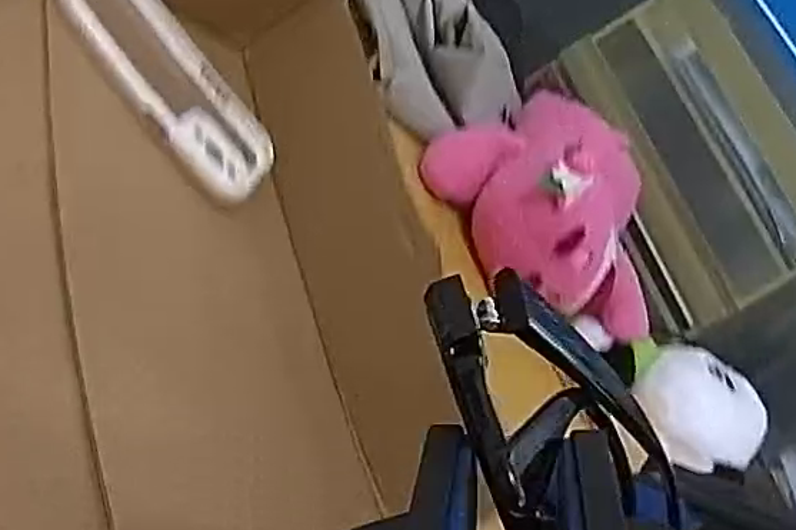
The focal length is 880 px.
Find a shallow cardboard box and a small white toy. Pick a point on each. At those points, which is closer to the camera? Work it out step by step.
Shallow cardboard box: pixel (227, 369), depth ≈ 37.1 cm
Small white toy: pixel (703, 402), depth ≈ 69.5 cm
Comparison: 37.1 < 69.5
Answer: shallow cardboard box
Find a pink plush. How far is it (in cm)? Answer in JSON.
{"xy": [553, 197], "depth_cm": 68.8}
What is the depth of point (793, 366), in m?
0.933
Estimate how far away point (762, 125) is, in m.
1.003
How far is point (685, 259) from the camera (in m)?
1.014
